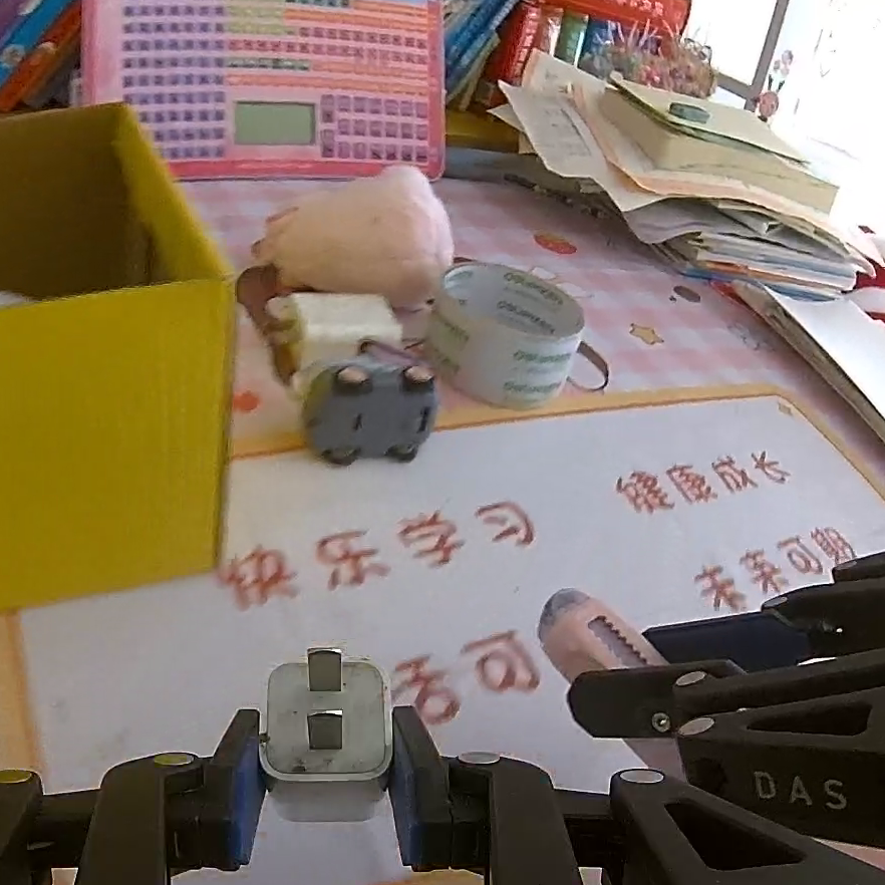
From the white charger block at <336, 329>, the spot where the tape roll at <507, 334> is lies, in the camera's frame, 8 cm right, 0 cm down and 1 cm back.
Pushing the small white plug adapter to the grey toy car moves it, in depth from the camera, farther
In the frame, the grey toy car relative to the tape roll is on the left.
